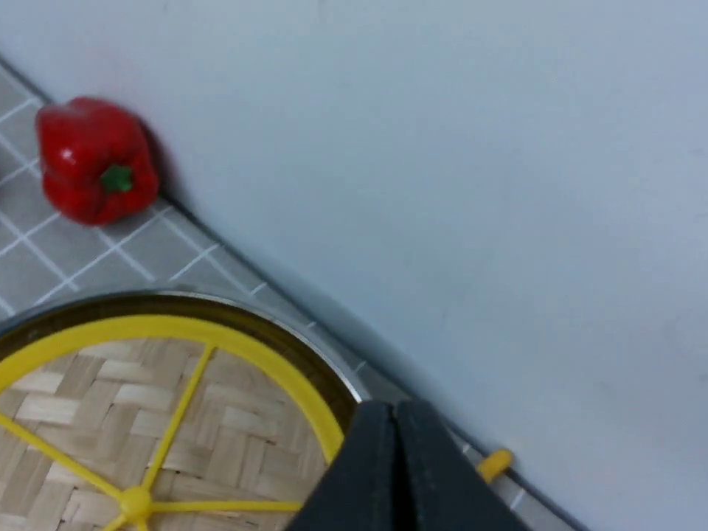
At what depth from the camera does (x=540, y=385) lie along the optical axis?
0.390m

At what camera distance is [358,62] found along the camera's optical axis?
318 millimetres

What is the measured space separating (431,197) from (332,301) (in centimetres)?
17.1

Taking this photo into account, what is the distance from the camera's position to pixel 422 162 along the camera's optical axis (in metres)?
0.334

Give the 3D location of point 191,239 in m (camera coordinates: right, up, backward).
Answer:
(-0.132, 0.021, -0.547)

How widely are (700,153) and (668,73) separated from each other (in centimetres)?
3.1

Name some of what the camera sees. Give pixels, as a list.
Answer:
- lid (127, 435)

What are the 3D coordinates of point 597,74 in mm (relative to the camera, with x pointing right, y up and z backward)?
(87, 68, -238)

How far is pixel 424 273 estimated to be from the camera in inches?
15.66

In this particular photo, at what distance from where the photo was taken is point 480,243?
34.4 centimetres

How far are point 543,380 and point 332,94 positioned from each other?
20.0 cm

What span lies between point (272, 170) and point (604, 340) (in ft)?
0.756

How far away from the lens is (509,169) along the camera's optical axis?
0.298 m

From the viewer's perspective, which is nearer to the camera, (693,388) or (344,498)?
(344,498)

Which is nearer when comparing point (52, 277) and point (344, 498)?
point (344, 498)

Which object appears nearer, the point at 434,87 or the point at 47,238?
the point at 434,87

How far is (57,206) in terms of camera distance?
51.0cm

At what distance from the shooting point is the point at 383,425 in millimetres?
103
